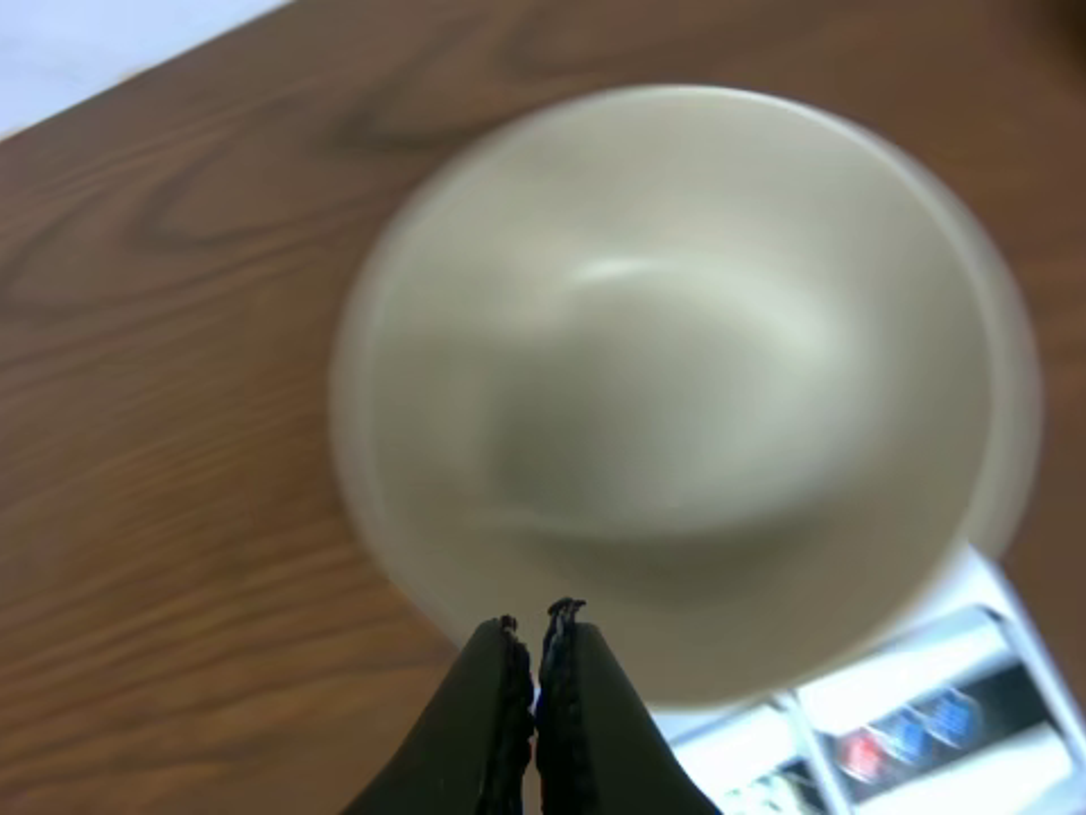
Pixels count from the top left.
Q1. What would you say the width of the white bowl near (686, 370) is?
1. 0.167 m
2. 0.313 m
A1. 1

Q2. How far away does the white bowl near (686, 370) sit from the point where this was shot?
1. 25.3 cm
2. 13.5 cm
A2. 1

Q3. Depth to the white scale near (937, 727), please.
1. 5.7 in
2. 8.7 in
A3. 2

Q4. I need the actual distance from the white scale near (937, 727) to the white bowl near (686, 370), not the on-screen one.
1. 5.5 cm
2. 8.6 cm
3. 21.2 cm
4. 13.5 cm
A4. 4

